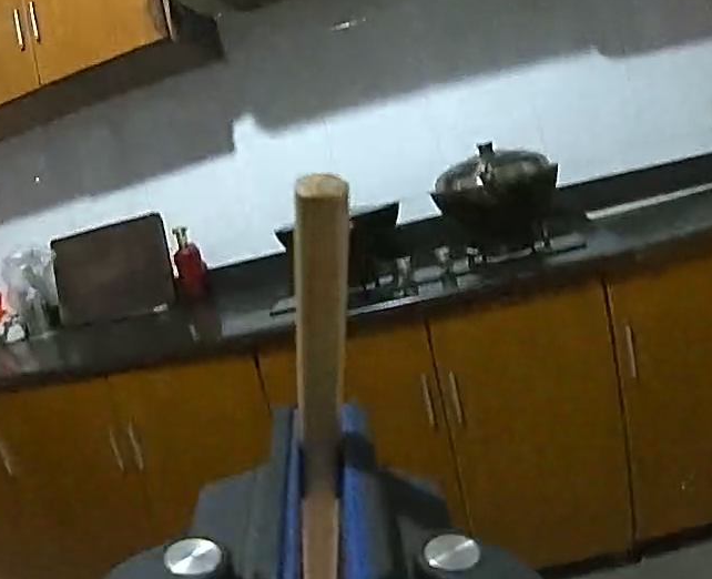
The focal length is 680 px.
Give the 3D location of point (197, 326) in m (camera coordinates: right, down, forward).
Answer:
(-0.383, 0.092, 1.627)

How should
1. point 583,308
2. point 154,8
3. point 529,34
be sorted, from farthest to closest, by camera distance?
point 529,34 → point 154,8 → point 583,308

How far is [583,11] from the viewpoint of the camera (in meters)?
1.750

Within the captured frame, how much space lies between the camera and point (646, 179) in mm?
1788

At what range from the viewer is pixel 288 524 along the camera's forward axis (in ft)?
0.299

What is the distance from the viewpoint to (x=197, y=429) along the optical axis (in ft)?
4.972

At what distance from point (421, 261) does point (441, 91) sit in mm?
560

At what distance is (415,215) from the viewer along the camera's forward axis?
1.919m

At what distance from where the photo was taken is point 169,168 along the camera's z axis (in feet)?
6.609

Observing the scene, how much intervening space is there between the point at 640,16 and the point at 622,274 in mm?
895

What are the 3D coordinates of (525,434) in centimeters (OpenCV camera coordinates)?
(36.2, 30.9, 140.5)

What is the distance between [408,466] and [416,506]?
1.410 m

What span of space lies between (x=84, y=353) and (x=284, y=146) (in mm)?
815

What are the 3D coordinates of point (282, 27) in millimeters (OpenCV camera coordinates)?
(-212, -769, 1892)

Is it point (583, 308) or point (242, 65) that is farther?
point (242, 65)

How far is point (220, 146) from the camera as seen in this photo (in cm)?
197.9

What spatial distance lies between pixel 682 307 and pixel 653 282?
8.7 cm

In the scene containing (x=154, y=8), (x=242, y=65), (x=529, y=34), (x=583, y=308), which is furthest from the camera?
(x=242, y=65)

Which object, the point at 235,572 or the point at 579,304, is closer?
the point at 235,572

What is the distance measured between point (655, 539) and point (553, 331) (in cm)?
59.4

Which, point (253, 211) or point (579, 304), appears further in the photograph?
point (253, 211)

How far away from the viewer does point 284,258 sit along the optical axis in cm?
199.3

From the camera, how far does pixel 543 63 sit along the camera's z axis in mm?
1794
